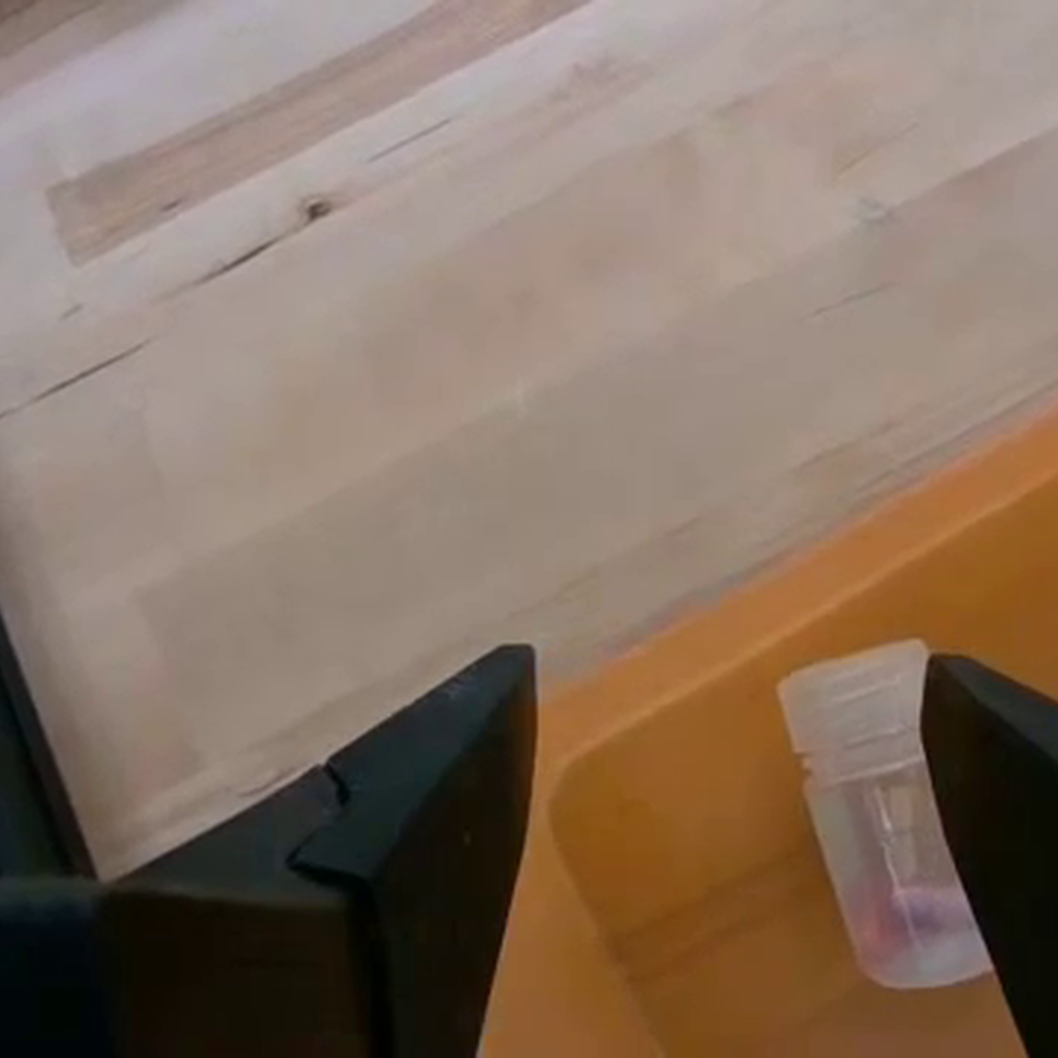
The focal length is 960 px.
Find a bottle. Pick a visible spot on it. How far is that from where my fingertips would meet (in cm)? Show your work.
Where the fingertips would meet: at (744, 704), depth ≈ 11.0 cm
Bottle: at (856, 695), depth ≈ 19.2 cm
Ahead = object depth - fingertip depth = 19.2 - 11.0 = 8.2 cm
Right of the fingertips ≈ 3.0 cm
Down from the fingertips ≈ 1.3 cm
Total distance = √(ahead² + right² + down²) = √(8.2² + 3.0² + 1.3²) = 8.8 cm
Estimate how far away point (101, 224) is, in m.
0.247
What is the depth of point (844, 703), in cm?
19.1
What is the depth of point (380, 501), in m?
0.230
